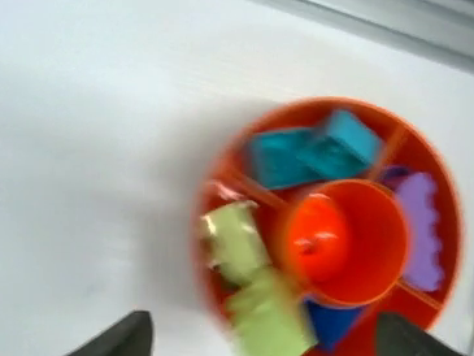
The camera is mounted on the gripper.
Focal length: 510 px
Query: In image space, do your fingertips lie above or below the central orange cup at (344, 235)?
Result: below
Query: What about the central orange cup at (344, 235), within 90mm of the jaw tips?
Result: no
